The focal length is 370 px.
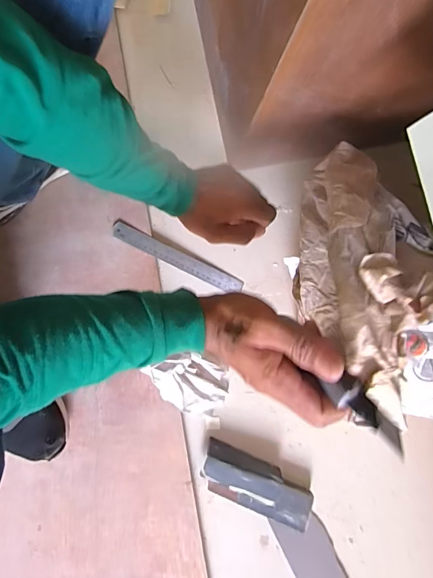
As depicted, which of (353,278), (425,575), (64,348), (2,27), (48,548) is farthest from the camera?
(425,575)

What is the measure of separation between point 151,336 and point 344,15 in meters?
0.299

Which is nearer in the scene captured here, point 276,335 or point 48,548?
point 276,335

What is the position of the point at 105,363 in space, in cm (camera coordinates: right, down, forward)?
(-10.4, 6.1, 34.9)

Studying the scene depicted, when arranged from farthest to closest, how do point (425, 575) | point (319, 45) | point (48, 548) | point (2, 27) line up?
point (425, 575) → point (48, 548) → point (319, 45) → point (2, 27)

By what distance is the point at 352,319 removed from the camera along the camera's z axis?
35.2 centimetres

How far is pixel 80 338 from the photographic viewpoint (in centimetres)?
33.2

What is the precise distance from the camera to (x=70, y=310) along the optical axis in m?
0.341

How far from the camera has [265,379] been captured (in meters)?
0.337

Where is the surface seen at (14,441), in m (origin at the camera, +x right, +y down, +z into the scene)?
(-0.304, 0.212, 0.574)

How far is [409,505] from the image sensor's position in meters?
0.706

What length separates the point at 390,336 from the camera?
35.4cm

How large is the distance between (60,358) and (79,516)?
0.419 m

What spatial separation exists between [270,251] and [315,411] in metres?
0.360

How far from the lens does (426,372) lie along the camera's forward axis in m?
0.430

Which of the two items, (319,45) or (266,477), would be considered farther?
(266,477)

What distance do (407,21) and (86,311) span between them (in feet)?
1.176

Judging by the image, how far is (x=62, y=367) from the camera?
0.330m

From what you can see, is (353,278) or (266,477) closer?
(353,278)

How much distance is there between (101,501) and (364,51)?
68.9cm

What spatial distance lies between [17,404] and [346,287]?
29.9 centimetres

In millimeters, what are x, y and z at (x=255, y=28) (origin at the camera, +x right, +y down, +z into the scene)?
(38, -256, 322)

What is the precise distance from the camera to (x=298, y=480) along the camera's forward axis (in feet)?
2.250
